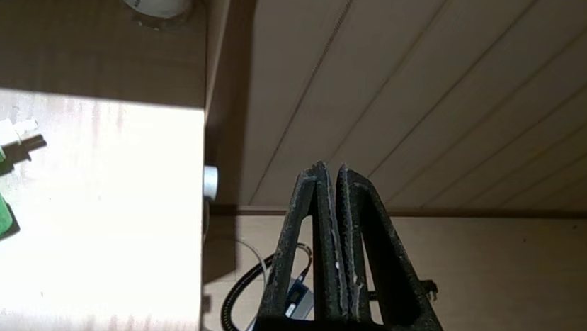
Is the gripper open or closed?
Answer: Closed, or very nearly so
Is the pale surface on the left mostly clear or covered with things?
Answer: Mostly clear
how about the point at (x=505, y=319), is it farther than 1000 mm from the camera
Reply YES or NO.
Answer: YES
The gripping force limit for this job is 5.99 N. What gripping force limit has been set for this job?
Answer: The gripping force limit is 5.99 N.
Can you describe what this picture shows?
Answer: Black gripper fingers point toward a wall of pale panels, with a brightly lit pale surface holding a few partly visible items on the left and a dark cable near the bottom.
